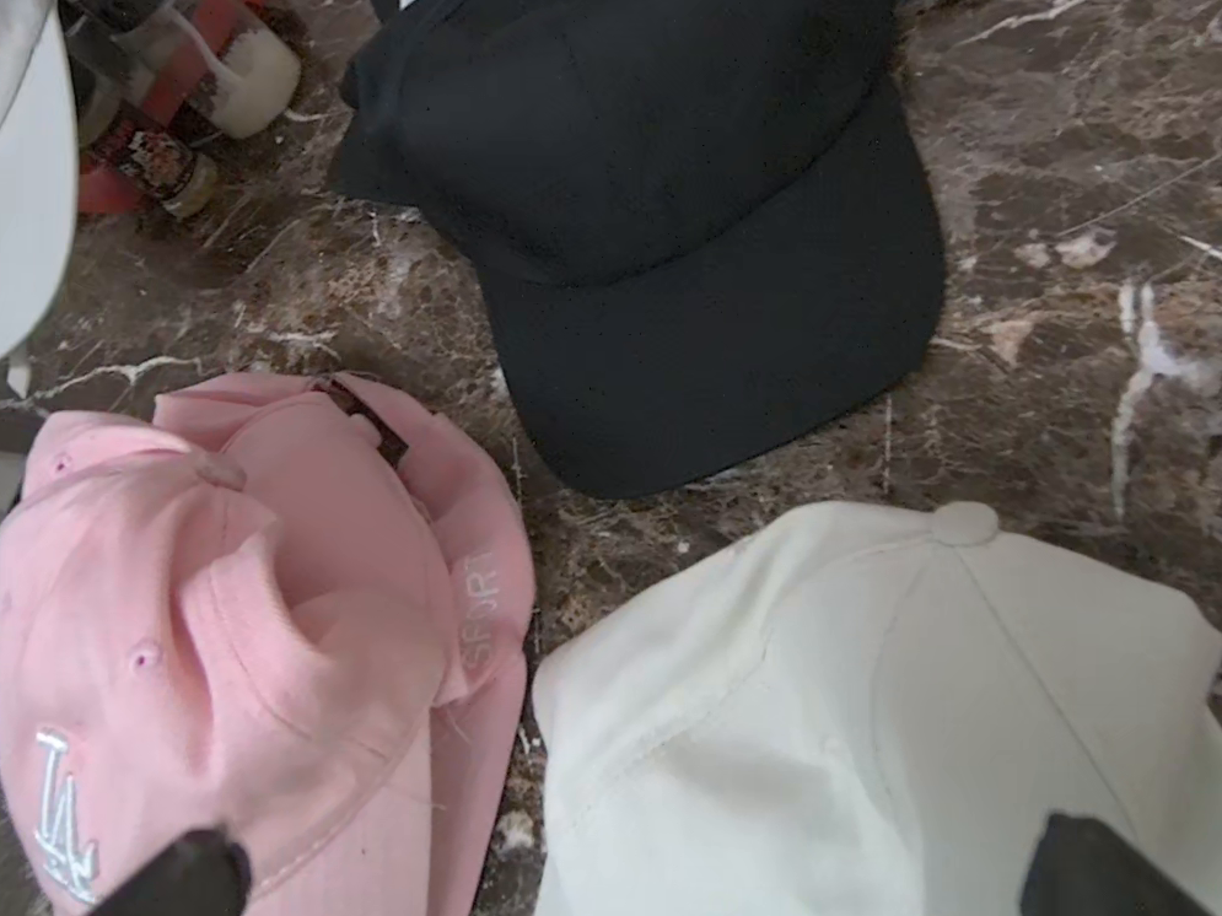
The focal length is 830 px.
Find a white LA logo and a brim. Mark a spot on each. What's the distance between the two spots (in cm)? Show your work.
White LA logo: at (59, 796), depth ≈ 21.3 cm
Brim: at (673, 372), depth ≈ 28.8 cm
Difference across the image ≈ 19.3 cm
Depth difference = 28.8 − 21.3 = 7.5 cm
Distance = √(difference across the image² + depth difference²) = √(19.3² + 7.5²) = 20.7 cm
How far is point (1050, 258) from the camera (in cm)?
26.9
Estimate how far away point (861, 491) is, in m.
0.27
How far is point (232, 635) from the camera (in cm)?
19.0
